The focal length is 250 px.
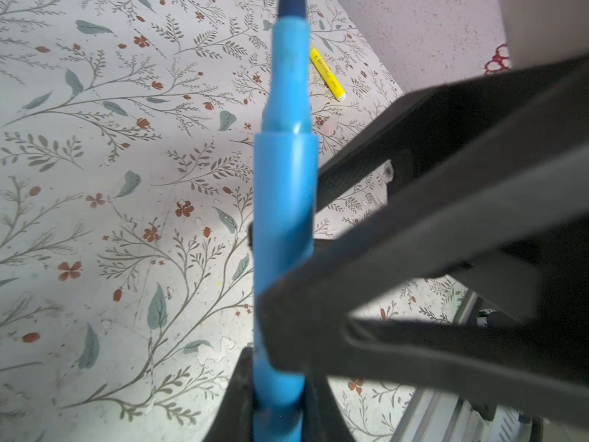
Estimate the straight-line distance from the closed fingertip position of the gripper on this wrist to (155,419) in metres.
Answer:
0.137

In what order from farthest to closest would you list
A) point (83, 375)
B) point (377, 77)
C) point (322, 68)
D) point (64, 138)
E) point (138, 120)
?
point (377, 77)
point (322, 68)
point (138, 120)
point (64, 138)
point (83, 375)

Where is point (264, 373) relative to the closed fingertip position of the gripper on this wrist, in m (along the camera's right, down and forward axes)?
(-0.002, -0.011, -0.027)

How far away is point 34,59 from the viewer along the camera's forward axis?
0.209m

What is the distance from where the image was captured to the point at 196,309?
0.202 m

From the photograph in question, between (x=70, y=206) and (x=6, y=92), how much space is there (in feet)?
0.359

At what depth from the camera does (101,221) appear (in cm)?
19.1

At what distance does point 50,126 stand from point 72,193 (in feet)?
0.206

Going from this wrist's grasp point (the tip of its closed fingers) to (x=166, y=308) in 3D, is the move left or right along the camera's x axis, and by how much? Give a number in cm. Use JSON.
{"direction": "left", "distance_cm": 9.6}

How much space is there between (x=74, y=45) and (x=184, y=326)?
0.279m

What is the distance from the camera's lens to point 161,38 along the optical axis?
289 millimetres

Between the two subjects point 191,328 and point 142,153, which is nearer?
point 191,328

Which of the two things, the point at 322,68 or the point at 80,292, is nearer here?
the point at 80,292

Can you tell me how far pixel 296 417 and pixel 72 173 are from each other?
0.238 meters

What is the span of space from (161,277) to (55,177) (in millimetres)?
111

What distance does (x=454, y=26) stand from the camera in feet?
1.675

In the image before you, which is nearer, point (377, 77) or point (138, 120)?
point (138, 120)

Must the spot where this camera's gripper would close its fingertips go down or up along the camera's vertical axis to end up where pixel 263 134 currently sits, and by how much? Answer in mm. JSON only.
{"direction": "up", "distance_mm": 67}

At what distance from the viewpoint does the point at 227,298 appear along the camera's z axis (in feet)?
0.713

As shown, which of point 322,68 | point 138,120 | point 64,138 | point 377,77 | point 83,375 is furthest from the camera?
point 377,77

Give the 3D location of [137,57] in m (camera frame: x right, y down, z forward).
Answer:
(-0.174, -0.169, 0.263)

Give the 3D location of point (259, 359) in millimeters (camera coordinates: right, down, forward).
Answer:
(-10, 35, 68)

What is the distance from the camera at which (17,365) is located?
5.59 inches

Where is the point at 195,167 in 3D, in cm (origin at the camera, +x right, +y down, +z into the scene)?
(-10.3, -5.1, 24.8)

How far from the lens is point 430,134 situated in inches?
3.45

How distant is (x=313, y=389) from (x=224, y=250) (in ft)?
0.593

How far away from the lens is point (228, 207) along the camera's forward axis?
250 mm
